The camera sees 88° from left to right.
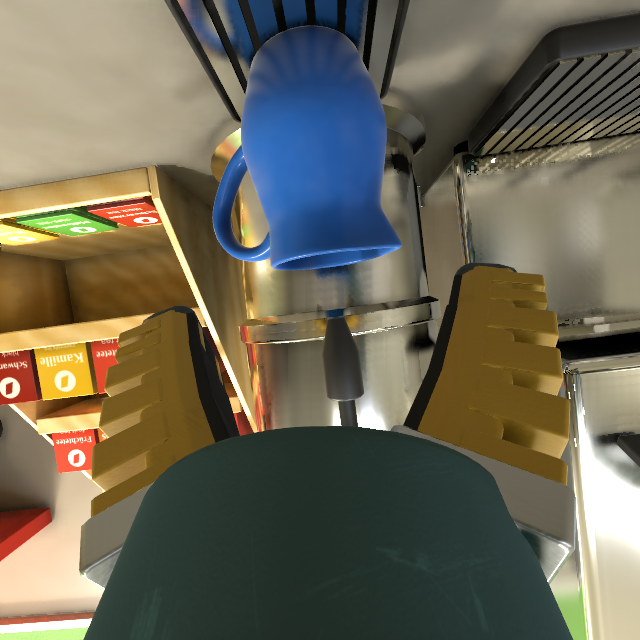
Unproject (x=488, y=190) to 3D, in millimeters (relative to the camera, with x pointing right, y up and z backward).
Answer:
(166, 128, -328)

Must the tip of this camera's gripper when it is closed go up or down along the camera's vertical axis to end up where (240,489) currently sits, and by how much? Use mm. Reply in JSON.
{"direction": "down", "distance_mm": 17}

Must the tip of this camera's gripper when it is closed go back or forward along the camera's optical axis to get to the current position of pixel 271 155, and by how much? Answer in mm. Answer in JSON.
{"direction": "forward", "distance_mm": 29}

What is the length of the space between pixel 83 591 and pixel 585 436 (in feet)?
2.972

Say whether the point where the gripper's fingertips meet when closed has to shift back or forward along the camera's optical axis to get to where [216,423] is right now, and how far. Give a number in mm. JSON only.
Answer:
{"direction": "back", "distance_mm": 44}

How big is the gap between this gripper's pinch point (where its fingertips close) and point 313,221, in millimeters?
56

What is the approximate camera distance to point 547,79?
211 mm

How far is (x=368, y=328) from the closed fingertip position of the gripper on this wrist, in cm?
12.0

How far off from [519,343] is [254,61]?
16.8 centimetres

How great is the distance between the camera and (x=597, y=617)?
211mm

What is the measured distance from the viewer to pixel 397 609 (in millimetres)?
30

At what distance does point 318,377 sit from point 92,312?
0.528m

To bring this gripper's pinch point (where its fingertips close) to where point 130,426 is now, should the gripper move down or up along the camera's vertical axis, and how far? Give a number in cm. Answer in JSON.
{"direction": "down", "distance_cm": 2.2}

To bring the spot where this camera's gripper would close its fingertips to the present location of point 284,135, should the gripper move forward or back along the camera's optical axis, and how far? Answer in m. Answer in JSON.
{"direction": "forward", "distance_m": 0.024}

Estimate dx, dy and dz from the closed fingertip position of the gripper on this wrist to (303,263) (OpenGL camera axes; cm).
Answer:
(-1.2, 3.8, -8.2)

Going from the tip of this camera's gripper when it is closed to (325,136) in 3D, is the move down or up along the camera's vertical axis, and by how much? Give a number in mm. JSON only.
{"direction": "up", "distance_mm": 81}

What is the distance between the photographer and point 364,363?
0.782ft

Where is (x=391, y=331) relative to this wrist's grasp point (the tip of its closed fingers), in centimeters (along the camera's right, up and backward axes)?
(5.1, -0.5, -12.5)

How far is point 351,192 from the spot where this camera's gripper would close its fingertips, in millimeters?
69

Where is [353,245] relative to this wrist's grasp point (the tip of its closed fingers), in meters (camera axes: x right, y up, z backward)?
(0.013, 0.037, -0.030)
